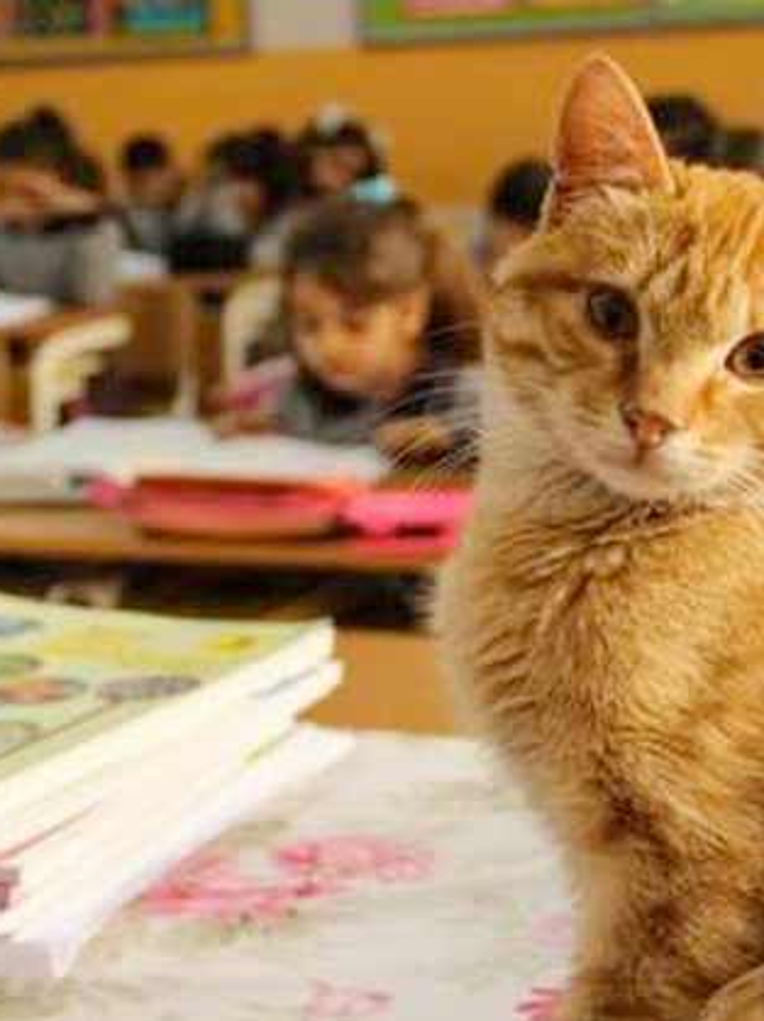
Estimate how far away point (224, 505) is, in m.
2.275
